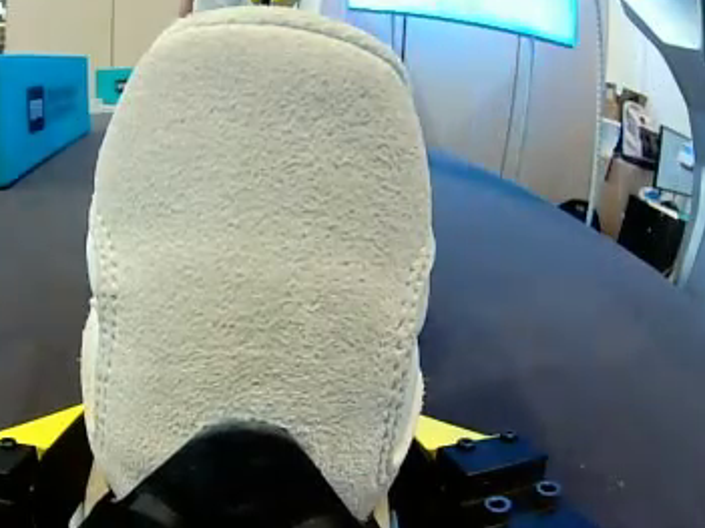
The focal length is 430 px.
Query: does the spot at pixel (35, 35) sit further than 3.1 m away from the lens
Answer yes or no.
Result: no
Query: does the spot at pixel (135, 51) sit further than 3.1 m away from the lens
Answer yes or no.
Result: no
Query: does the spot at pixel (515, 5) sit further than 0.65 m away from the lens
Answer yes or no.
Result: yes
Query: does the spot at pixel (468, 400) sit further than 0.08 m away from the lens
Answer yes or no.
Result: yes
